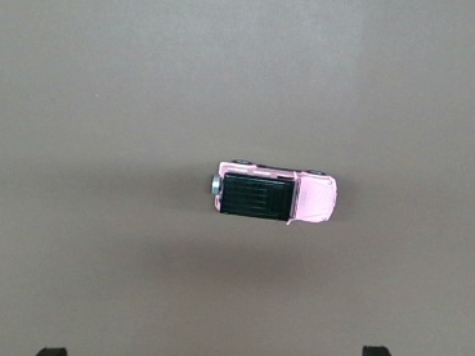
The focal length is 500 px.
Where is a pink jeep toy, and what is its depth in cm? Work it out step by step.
Pixel: (247, 189)
Edge pixels: (211, 183), (335, 201)
Apparent size = √((335 - 211)² + (201 - 183)²) = 125 px
Real size ≈ 12.8 cm
Depth = focal length × real size / apparent size = 500 × 12.8 / 125 = 51.2 cm
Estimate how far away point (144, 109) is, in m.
0.52
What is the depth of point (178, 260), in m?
0.55
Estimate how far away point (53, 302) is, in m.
0.55
